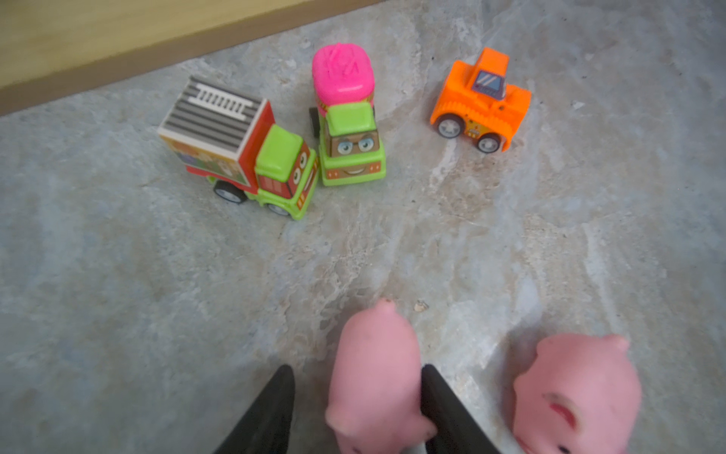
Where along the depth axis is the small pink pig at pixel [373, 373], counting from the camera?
Looks like 77 mm.

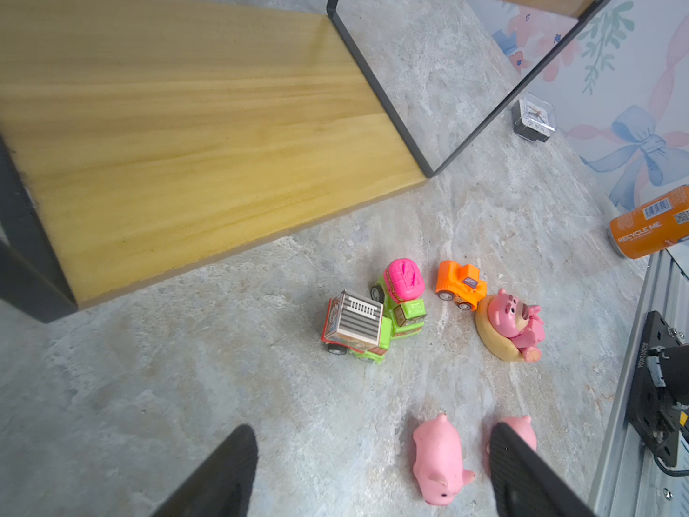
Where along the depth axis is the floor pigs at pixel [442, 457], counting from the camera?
Looks like 192 mm.

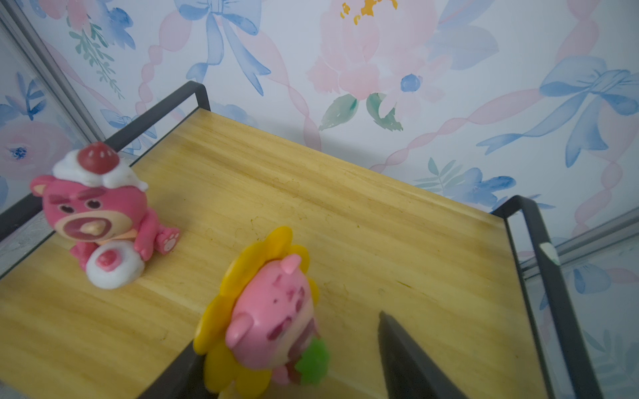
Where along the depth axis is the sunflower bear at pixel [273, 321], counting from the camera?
Looks like 66 mm.

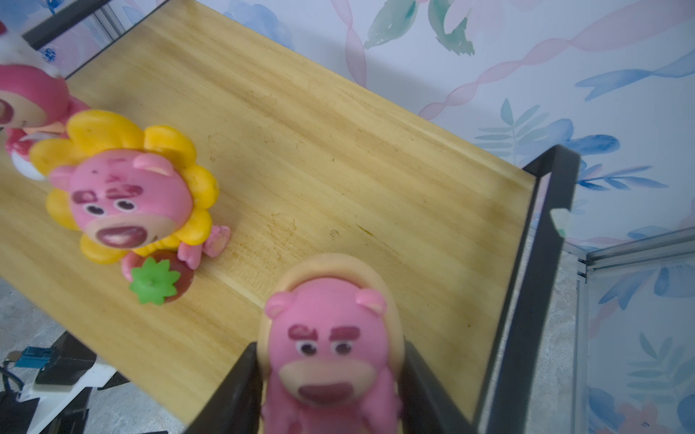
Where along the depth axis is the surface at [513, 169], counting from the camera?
Looks like 154 mm.

